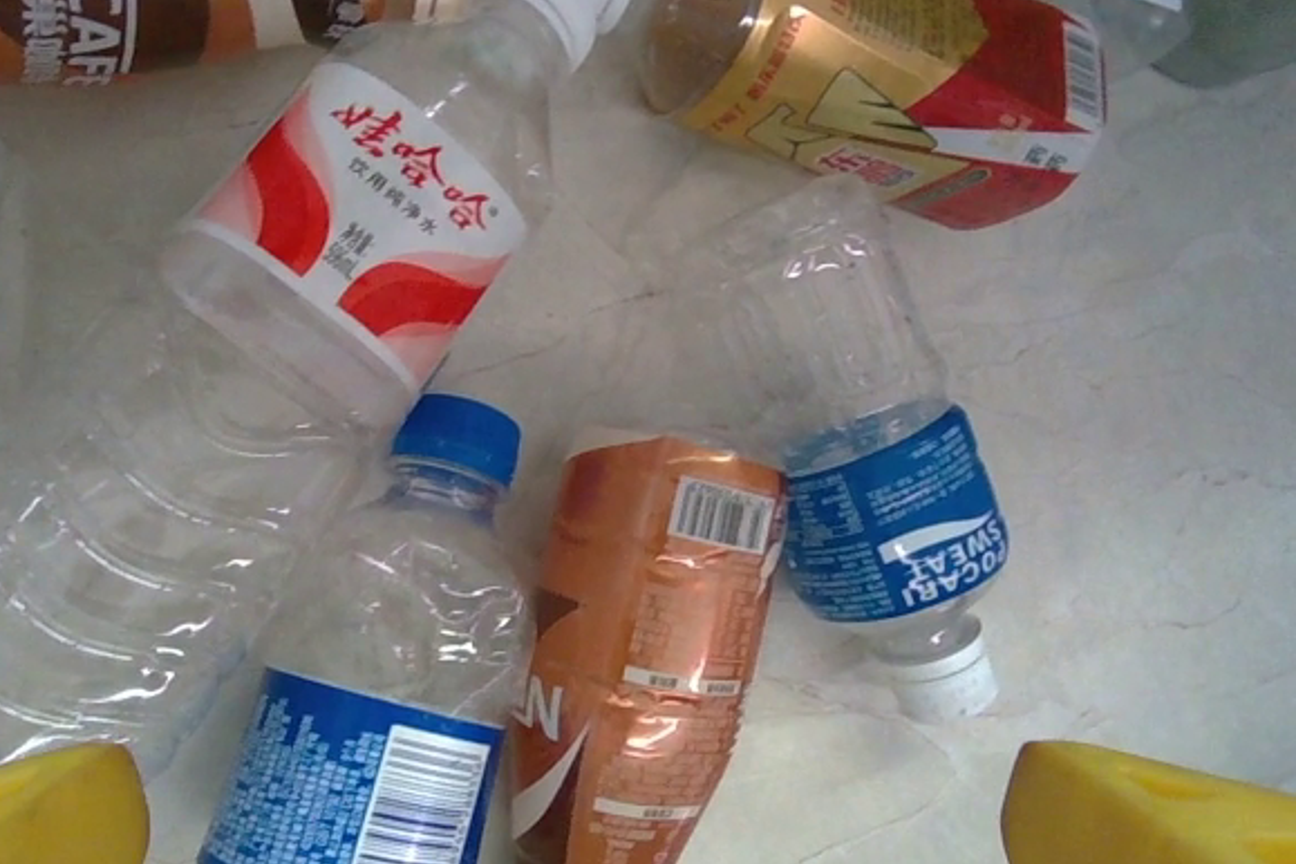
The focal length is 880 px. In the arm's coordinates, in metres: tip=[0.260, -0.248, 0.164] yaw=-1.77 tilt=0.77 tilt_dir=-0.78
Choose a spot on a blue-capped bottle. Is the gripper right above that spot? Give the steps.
Blue-capped bottle: pixel (390, 737)
Where the gripper would land: (352, 708)
Gap right in the image ~ 0.007 m
Gap up in the image ~ -0.006 m
Image right, in the arm's axes = (cos(yaw), sin(yaw)) = (cos(-1.77), sin(-1.77)) = (-0.198, -0.980)
Image up, in the arm's axes = (-sin(yaw), cos(yaw)) = (0.980, -0.198)
Move = gap right * image right + gap up * image up = 0.007 * (-0.198, -0.980) + (-0.006) * (0.980, -0.198) = (-0.007, -0.006) m
New position = tip + move = (0.260, -0.248) + (-0.007, -0.006) = (0.253, -0.254) m
Distance to move = sqrt((-0.007)**2 + (-0.006)**2) = 0.009 m
Lined up (within 0.02 m)? 0.009 < 0.02, so yes
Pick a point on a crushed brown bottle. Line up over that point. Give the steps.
Crushed brown bottle: pixel (648, 670)
Where the gripper would land: (352, 708)
Gap right in the image ~ 0.065 m
Gap up in the image ~ 0.005 m
Image right, in the arm's axes = (cos(yaw), sin(yaw)) = (cos(-1.77), sin(-1.77)) = (-0.198, -0.980)
Image up, in the arm's axes = (-sin(yaw), cos(yaw)) = (0.980, -0.198)
Move = gap right * image right + gap up * image up = 0.065 * (-0.198, -0.980) + 0.005 * (0.980, -0.198) = (-0.008, -0.065) m
New position = tip + move = (0.260, -0.248) + (-0.008, -0.065) = (0.252, -0.313) m
Distance to move = sqrt((-0.008)**2 + (-0.065)**2) = 0.065 m
Lined up already (within 0.02 m)? 0.065 >= 0.02, so no
